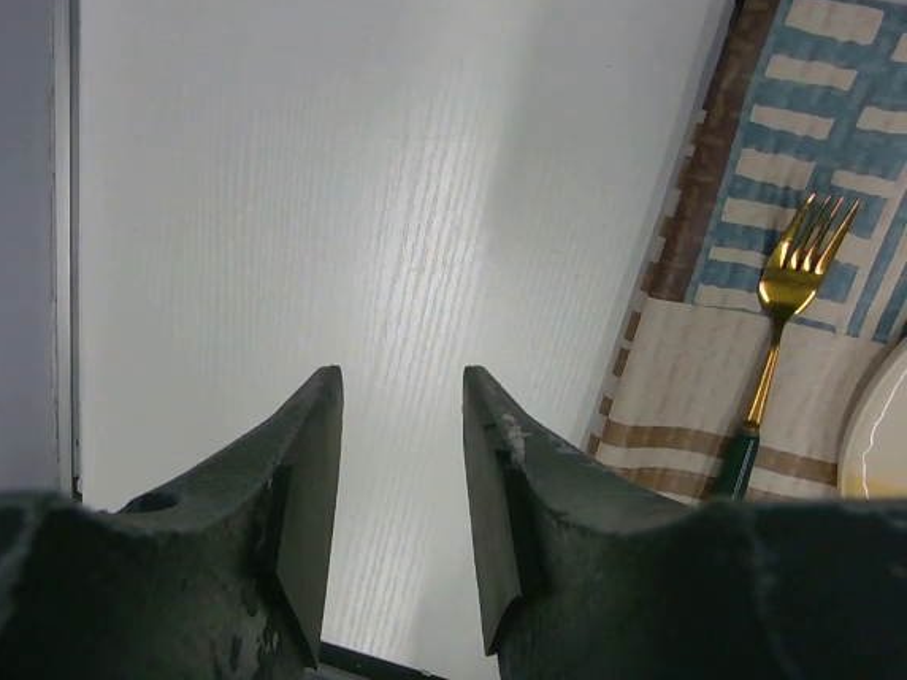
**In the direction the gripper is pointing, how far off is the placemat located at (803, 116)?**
13.0 cm

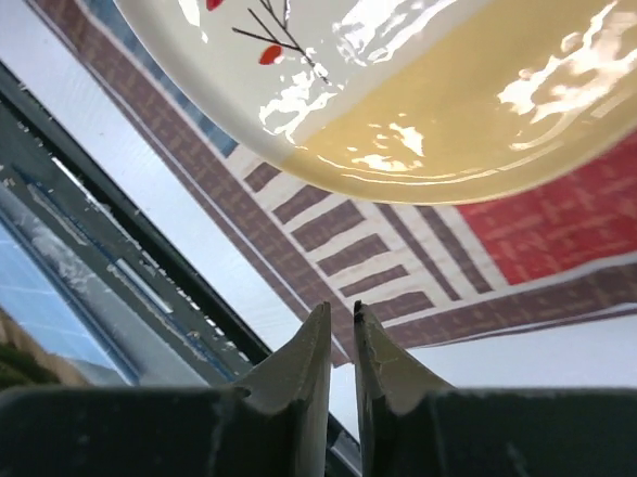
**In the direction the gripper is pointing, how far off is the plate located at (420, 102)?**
6.8 cm

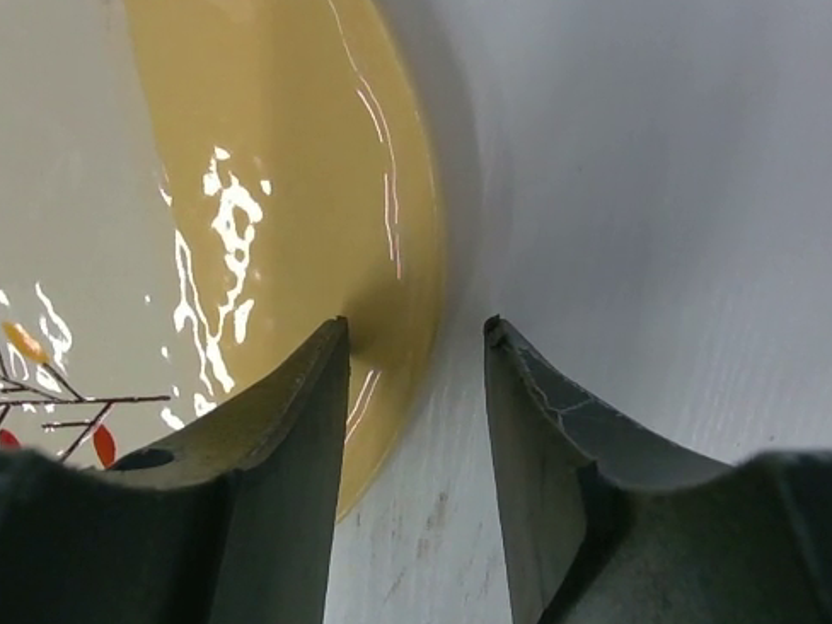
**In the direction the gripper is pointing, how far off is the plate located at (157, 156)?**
3.2 cm

